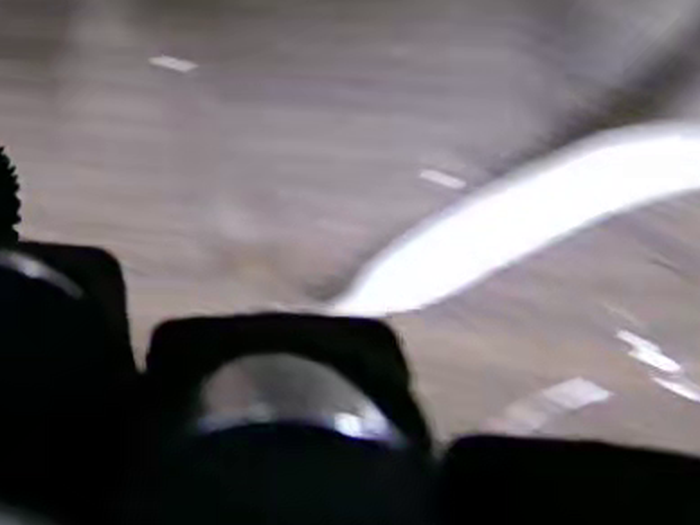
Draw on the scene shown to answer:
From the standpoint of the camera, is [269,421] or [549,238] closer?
[269,421]

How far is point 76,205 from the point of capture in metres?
0.183

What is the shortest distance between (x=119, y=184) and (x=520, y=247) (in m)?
0.070

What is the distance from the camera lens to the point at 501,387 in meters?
0.214

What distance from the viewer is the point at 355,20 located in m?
0.149

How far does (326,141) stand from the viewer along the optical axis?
0.544ft

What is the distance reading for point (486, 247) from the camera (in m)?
0.182

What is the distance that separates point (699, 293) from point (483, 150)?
4.8cm

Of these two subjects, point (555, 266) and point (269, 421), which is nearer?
point (269, 421)

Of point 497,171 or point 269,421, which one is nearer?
point 269,421

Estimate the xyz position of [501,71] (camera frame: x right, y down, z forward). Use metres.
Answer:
(0.021, -0.028, 0.155)

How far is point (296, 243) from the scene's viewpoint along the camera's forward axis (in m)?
0.184

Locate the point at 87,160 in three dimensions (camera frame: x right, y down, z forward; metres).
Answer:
(-0.047, -0.018, 0.173)

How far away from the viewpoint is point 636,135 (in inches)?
6.37

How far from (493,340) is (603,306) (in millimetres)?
21

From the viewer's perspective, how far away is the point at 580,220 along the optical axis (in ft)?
0.579

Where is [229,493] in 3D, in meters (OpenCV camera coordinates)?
(-0.008, 0.015, 0.063)

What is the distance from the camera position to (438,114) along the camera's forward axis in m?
0.162

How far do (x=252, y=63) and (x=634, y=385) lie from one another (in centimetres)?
10.1

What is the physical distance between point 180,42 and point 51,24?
0.071 ft

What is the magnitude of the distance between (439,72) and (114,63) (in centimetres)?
5.1
